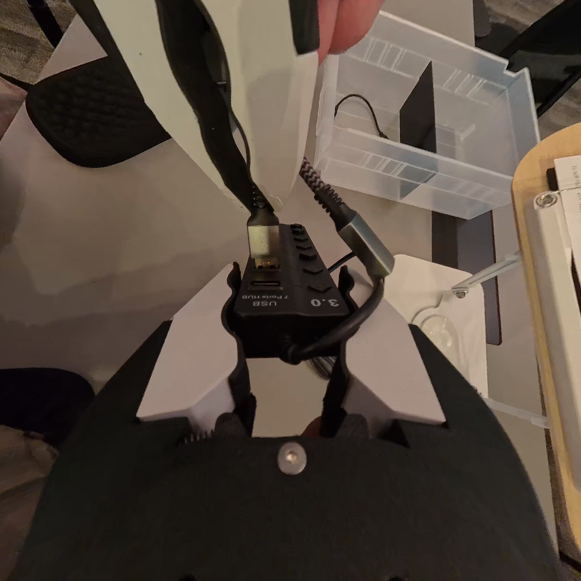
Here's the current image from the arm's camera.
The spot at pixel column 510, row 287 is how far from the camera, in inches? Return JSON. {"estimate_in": 15.5}
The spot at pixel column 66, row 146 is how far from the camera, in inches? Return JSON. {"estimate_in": 11.0}
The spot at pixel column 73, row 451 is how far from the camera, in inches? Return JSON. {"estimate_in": 2.1}
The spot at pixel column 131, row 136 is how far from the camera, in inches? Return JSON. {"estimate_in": 11.8}
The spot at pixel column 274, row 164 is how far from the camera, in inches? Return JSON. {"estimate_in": 3.5}
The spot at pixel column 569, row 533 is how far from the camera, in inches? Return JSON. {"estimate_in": 42.9}
